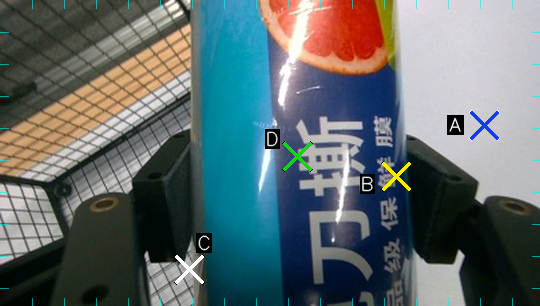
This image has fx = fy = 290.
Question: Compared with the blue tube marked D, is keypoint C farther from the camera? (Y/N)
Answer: Y

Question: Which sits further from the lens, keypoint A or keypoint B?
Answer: Keypoint A

